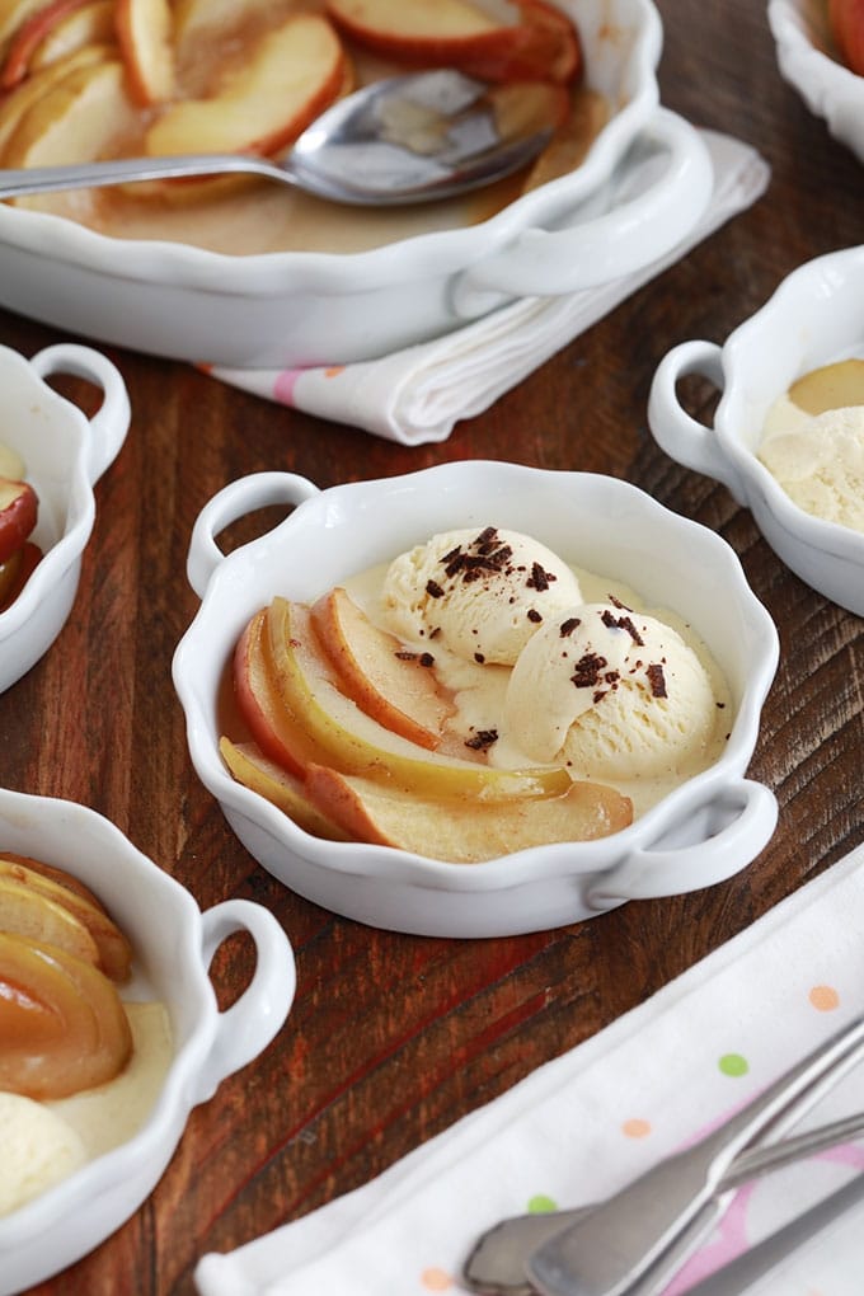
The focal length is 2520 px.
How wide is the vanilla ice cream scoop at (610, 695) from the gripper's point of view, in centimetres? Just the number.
4.9
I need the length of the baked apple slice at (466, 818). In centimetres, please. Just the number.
7.4
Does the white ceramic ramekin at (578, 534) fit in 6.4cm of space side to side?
no
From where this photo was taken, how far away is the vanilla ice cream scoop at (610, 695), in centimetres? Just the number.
60.4
